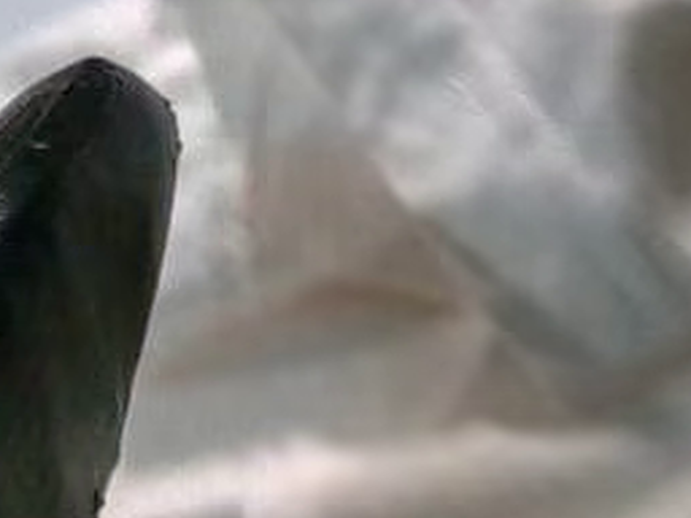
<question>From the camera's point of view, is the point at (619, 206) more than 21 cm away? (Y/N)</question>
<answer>N.</answer>
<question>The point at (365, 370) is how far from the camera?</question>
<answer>From the lens, the point at (365, 370) is about 12.9 cm away.</answer>
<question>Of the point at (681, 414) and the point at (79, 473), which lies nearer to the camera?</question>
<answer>Weighing the point at (681, 414) against the point at (79, 473) for camera distance, the nearer is the point at (79, 473).</answer>
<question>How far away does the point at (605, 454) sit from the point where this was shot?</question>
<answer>The camera is separated from the point at (605, 454) by 12.3 cm.</answer>
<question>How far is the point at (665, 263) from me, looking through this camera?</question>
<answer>The camera is separated from the point at (665, 263) by 11.4 cm.</answer>
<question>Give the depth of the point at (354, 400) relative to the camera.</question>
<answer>Along the camera's viewing axis, the point at (354, 400) is 13.0 cm out.</answer>
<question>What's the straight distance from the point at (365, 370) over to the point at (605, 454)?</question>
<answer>distance from the point at (365, 370) to the point at (605, 454) is roughly 2.9 cm</answer>
